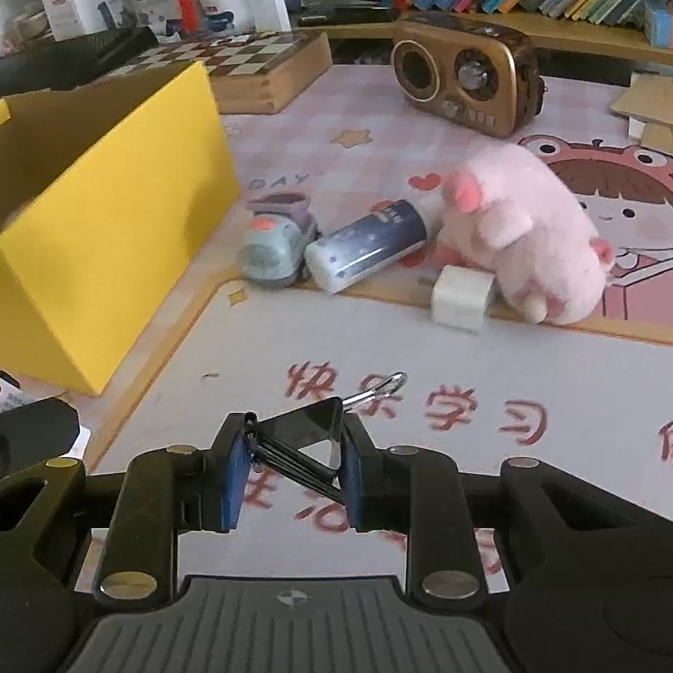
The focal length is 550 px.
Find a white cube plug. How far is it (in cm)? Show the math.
Pixel: (463, 296)
Edge pixels: (455, 328), (469, 269)
Span in pixels = √((469 − 455)² + (328 − 269)²) = 61 px
True span ≈ 3.3 cm
Distance = focal length × true span / span in pixels = 550 × 3.3 / 61 = 29.8 cm
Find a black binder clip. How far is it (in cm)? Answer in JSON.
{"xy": [310, 444], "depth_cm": 12.9}
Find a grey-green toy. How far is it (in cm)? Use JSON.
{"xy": [273, 245], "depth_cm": 32.8}
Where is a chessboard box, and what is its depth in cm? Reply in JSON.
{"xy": [269, 72], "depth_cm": 52.3}
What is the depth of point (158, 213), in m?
0.347
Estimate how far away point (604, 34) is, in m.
0.492
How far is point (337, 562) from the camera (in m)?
0.215
